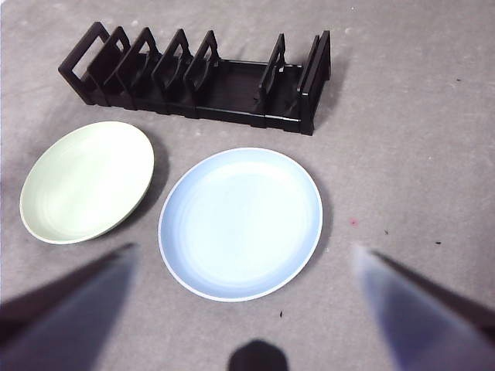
the blue plate measured width ... 20.3cm
the blue plate distance from viewpoint ... 44.2cm
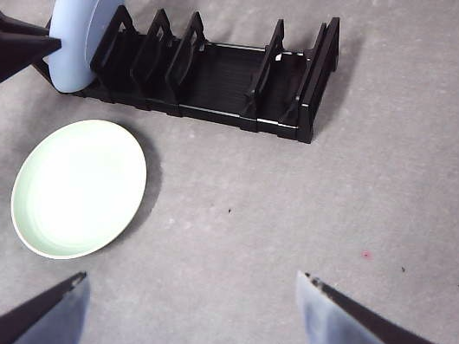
the green plate seen at [79, 188] measured width ... 20.3cm
the blue plate seen at [80, 40] distance from viewpoint ... 47.2cm
